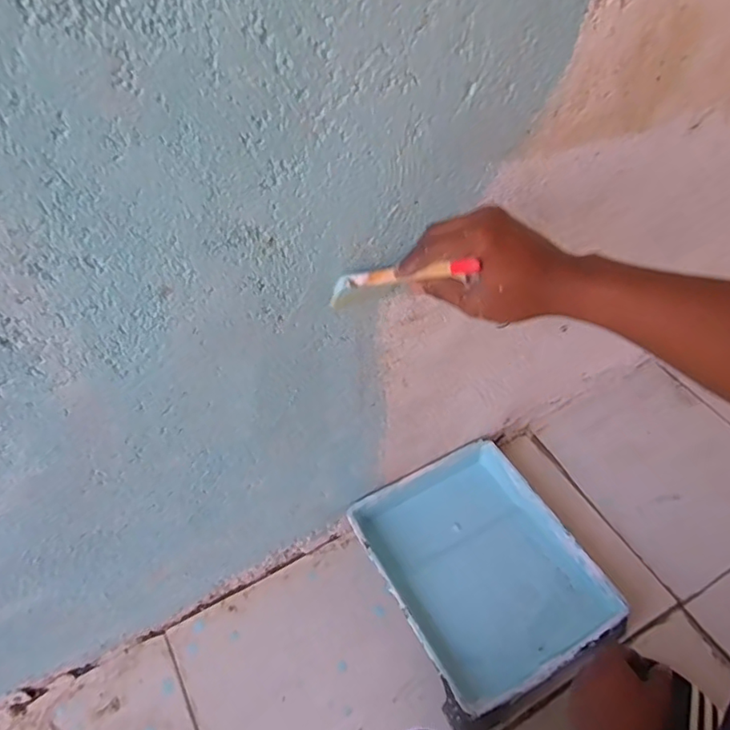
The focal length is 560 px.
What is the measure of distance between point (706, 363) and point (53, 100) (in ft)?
1.538

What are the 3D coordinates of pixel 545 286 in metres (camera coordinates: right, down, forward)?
(0.139, -0.060, 0.437)

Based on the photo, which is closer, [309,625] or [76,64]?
[76,64]

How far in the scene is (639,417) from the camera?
1.052m

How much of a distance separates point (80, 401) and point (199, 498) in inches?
9.50

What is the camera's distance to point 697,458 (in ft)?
3.283

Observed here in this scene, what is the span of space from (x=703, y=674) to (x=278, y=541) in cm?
64.5

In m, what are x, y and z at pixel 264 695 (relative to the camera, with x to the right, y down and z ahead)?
(-0.143, 0.471, 0.795)

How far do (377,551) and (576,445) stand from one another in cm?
42.8

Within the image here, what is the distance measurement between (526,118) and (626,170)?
0.210m

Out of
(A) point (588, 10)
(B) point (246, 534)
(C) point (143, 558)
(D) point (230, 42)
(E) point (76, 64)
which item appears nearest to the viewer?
(E) point (76, 64)

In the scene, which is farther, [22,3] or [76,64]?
[76,64]

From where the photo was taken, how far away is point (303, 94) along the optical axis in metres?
0.419

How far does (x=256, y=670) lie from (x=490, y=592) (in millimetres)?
366

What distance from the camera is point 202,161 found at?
0.412 metres

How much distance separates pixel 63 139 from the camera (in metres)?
0.356

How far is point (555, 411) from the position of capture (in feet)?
3.567

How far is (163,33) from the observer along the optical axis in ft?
1.141

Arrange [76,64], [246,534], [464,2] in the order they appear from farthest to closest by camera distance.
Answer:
1. [246,534]
2. [464,2]
3. [76,64]

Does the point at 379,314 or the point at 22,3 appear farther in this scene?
the point at 379,314

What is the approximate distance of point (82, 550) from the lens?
64.6cm

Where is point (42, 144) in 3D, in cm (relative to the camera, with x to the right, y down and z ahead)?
(-20.2, -13.8, 35.3)

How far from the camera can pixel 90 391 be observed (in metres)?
0.498
